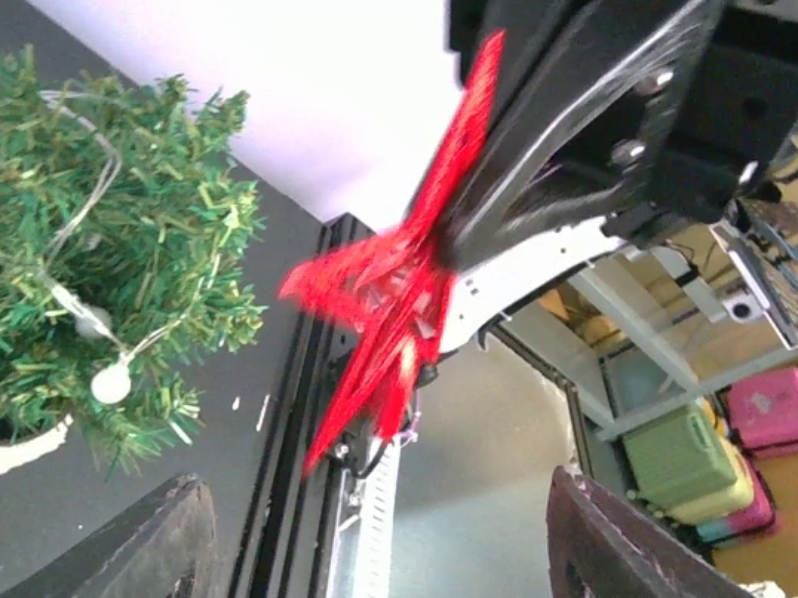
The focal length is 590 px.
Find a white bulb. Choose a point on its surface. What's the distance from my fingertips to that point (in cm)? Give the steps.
Where the fingertips would meet: at (384, 505), depth ≈ 9.6 cm
White bulb: at (113, 382), depth ≈ 25.2 cm
Forward = object depth - fingertip depth = 25.2 - 9.6 = 15.6 cm
Right of the fingertips ≈ -11.7 cm
Down from the fingertips ≈ 0.1 cm
Straight-line distance = √(forward² + right² + down²) = √(15.6² + (-11.7)² + 0.1²) = 19.5 cm
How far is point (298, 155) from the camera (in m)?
0.815
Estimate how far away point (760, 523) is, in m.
2.879
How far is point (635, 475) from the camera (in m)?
2.844
